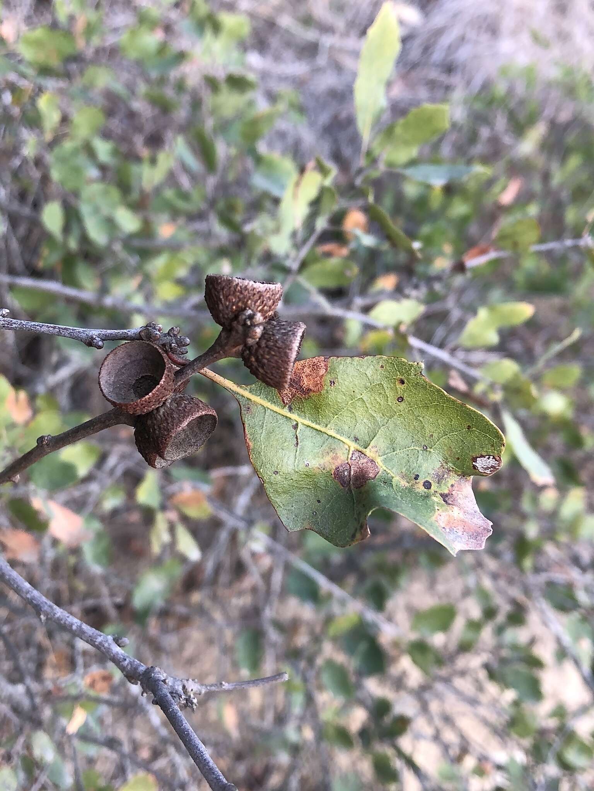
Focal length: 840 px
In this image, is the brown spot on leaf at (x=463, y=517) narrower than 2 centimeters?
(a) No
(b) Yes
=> b
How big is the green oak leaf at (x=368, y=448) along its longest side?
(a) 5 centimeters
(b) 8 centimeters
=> a
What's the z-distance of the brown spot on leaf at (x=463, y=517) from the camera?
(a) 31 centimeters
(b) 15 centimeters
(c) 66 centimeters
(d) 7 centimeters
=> b
